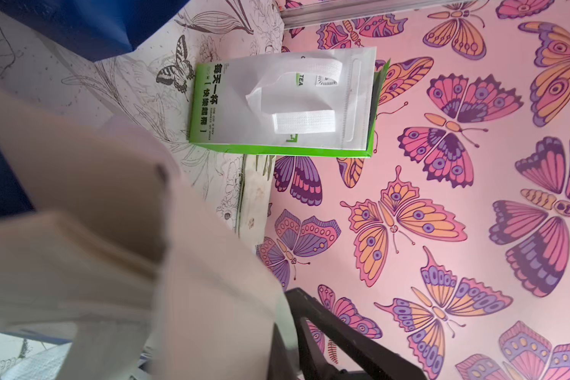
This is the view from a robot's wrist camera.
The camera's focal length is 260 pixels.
The takeout bag at <288, 103> lies ahead of the gripper tips, along the gripper axis, by 11.1 inches.
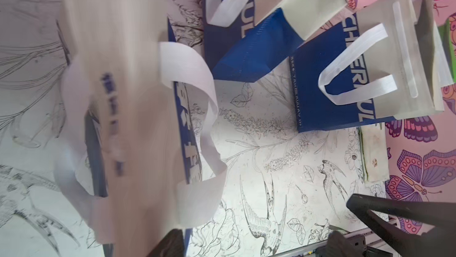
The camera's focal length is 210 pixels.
The bag at <267, 6> lies ahead of the gripper tips, along the gripper axis, by 8.4 inches.
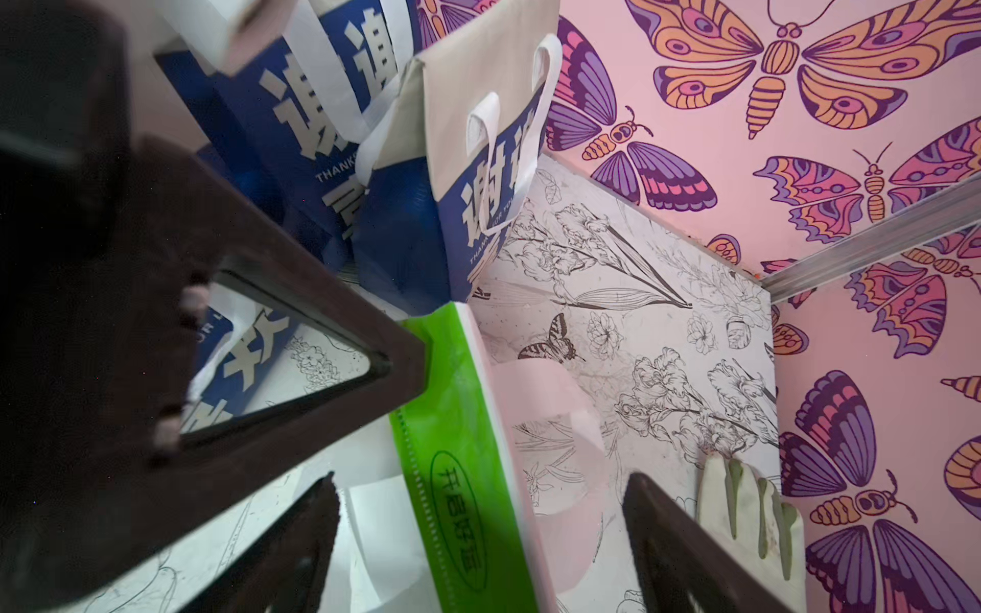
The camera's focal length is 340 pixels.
The bag at <447, 184> lies ahead of the gripper tips, along the gripper axis, by 6.6 inches.
